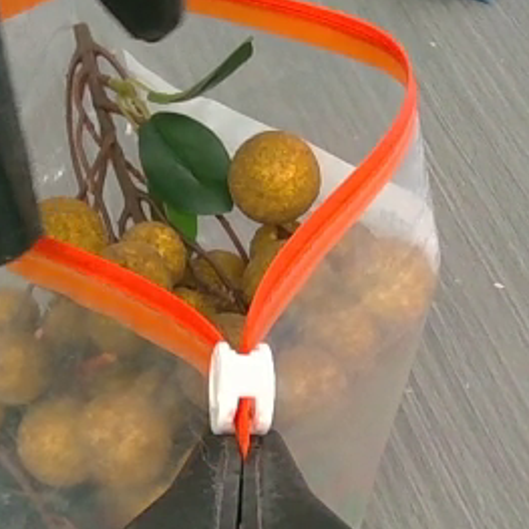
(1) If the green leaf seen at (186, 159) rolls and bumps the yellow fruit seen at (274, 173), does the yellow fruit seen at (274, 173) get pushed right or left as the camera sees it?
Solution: right
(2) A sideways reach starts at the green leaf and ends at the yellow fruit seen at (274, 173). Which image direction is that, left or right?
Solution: right
